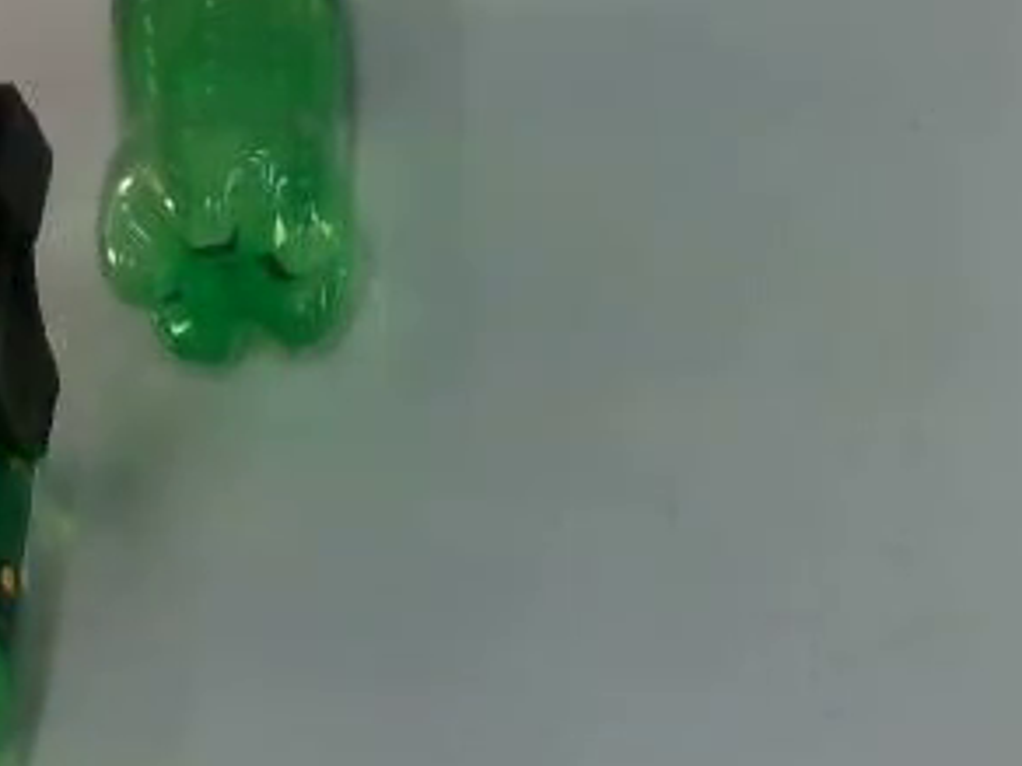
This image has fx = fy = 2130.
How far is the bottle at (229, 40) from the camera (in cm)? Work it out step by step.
Physical size ≈ 6.0 cm
Edges: (117, 40), (348, 40)
Size in pixels = 348 − 117 = 231 px
Distance from the camera = focal length × physical size ÷ size in pixels = 2130 × 6.0 ÷ 231 = 55.3 cm
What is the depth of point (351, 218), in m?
0.55
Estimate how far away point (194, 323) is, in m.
0.53
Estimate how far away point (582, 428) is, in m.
0.53
